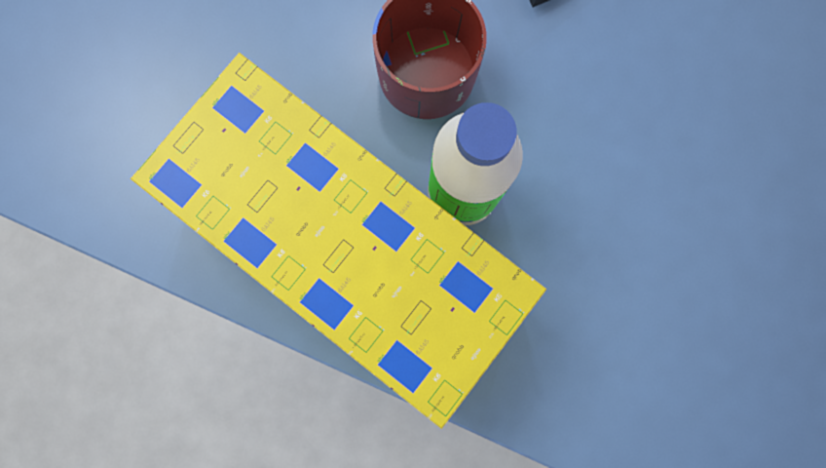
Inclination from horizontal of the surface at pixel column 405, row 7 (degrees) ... 89°
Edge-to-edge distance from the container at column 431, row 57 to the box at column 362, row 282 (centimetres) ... 5.4 cm
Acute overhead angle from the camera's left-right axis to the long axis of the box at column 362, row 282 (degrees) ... 38°
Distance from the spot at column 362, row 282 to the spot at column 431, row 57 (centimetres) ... 20.4 cm
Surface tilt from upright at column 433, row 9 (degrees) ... 1°
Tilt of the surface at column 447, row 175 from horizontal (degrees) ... 67°
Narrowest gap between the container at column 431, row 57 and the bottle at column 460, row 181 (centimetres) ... 3.0 cm
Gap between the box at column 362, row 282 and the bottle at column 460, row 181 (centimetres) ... 1.1 cm
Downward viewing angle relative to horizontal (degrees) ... 82°
